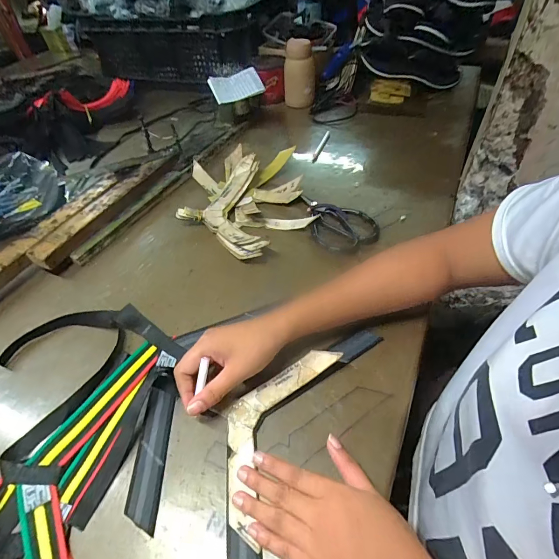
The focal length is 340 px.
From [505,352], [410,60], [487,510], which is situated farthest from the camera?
[410,60]

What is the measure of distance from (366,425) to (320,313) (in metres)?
0.121

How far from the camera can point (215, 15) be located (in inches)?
32.72

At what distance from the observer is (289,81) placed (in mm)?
847

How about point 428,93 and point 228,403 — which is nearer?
point 228,403

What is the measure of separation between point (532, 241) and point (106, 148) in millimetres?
884

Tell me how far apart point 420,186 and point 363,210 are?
6.91 inches

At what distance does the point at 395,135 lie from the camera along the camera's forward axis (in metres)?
0.761

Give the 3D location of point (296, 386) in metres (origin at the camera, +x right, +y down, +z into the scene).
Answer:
(0.019, 0.114, 0.363)

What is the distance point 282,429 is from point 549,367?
0.233m

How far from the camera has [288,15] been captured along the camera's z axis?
3.019 feet

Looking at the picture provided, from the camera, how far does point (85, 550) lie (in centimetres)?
29.1

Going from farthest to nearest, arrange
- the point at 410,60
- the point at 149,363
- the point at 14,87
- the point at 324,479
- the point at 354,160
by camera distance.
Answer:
the point at 14,87, the point at 410,60, the point at 354,160, the point at 149,363, the point at 324,479

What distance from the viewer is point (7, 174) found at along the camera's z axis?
2.196 ft

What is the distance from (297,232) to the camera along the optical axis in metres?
0.547

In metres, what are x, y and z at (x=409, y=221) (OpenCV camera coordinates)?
(0.213, -0.094, 0.559)

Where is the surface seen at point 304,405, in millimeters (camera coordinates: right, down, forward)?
(27, 133, 362)

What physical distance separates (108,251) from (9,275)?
0.131 metres

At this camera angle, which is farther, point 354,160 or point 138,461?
point 354,160

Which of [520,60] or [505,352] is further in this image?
[520,60]

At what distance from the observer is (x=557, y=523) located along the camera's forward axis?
7.00 inches

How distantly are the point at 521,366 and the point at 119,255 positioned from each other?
522mm

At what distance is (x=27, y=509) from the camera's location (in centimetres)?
30.2
